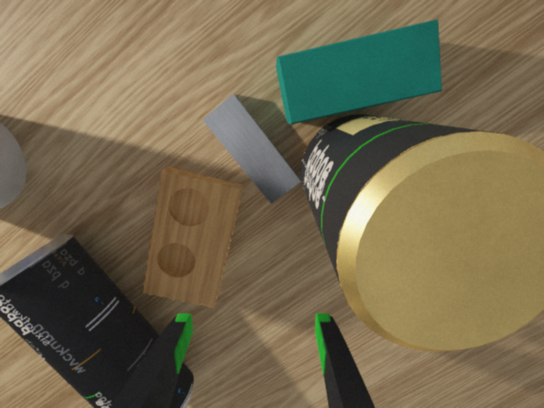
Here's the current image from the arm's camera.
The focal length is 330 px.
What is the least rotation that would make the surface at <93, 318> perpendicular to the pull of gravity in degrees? around 54°
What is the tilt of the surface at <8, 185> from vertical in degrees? around 4°
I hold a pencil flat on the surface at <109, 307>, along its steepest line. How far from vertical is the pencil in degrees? around 14°
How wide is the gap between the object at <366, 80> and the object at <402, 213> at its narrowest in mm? around 5 millimeters
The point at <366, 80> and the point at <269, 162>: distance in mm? around 69 millimeters
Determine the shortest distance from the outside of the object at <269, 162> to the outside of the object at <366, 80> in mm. around 14 millimeters
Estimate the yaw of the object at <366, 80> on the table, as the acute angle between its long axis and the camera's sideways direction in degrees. around 12°
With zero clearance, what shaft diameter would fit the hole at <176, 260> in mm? around 24 millimeters
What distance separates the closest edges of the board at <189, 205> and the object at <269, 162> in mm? around 8 millimeters
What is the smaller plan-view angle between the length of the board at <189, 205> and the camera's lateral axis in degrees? around 76°
